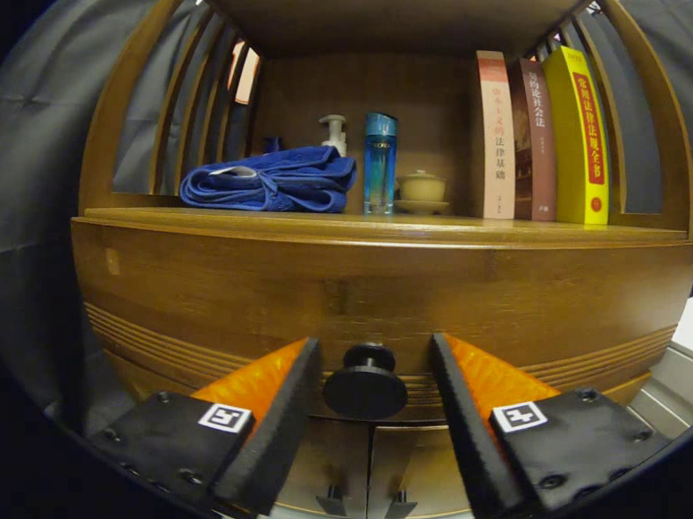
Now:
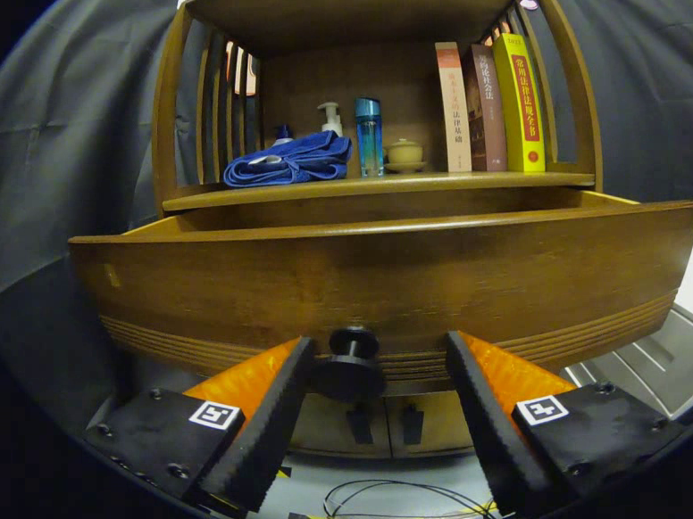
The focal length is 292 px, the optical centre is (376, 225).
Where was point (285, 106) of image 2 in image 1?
[282, 116]
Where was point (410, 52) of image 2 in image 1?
[441, 67]
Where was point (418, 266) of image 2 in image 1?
moved
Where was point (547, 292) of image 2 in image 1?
moved
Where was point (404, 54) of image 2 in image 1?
[434, 69]
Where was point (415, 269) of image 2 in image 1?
moved
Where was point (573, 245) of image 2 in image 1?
moved
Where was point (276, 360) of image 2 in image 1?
on the gripper
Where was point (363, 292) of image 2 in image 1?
moved
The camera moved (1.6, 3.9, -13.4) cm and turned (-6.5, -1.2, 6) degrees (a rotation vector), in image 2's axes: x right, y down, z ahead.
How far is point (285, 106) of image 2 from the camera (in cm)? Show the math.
Same point in image 1: (282, 116)
Lens distortion: too large to triangulate
Depth ≈ 64.8 cm
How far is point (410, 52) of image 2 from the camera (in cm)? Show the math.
Same point in image 1: (441, 67)
Lens distortion: too large to triangulate
Depth ≈ 59.9 cm
